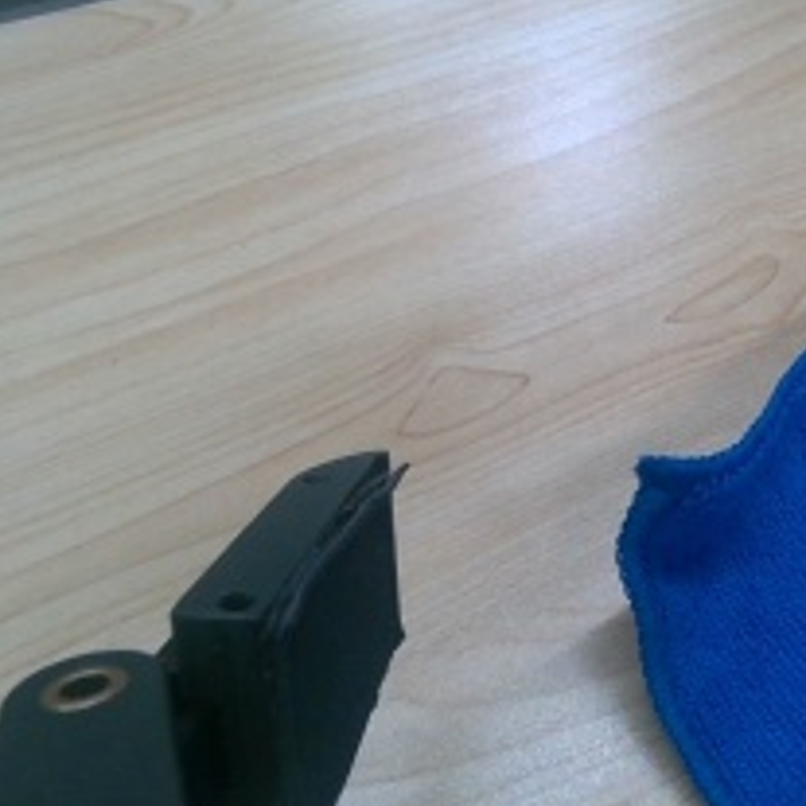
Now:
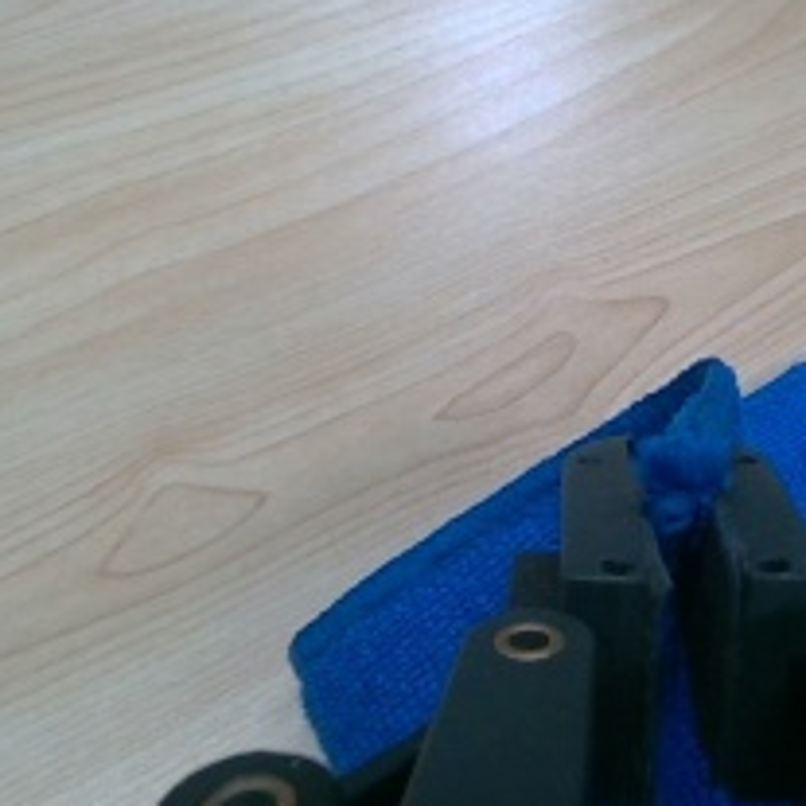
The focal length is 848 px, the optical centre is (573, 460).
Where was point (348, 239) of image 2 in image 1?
[572, 179]
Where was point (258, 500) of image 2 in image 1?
[524, 380]
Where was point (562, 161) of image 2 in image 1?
[748, 120]
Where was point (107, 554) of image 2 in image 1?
[402, 419]
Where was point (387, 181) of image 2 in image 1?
[599, 134]
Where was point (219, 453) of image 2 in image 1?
[486, 343]
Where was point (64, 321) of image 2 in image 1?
[343, 239]
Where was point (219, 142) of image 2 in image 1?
[453, 102]
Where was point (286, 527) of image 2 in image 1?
[549, 402]
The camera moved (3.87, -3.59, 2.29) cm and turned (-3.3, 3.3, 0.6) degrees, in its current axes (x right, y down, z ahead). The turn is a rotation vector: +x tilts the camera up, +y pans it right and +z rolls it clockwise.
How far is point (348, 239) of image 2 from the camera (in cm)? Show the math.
Same point in image 1: (572, 179)
Lens distortion: small
Without the rotation = (572, 179) rotated by (3.3, -3.3, -0.6) degrees = (519, 123)
Disparity in x = 519 - 348 = 171 px
Pixels from centre = 519 - 573 = -54 px
Depth = (focal length · move right - pixels from centre · move ahead) / disparity = (848 · 3.87 - (-54) · 2.29) / 171 = (3281.76 - (-123.66)) / 171 = 3405.42 / 171 = 19.9 cm
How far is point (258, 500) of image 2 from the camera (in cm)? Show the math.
Same point in image 1: (524, 380)
Lens distortion: small
Without the rotation = (524, 380) rotated by (3.3, -3.3, -0.6) degrees = (473, 331)
Disparity in x = 473 - 258 = 215 px
Pixels from centre = 473 - 573 = -100 px
Depth = (focal length · move right - pixels from centre · move ahead) / disparity = (848 · 3.87 - (-100) · 2.29) / 215 = (3281.76 - (-229)) / 215 = 3510.76 / 215 = 16.3 cm
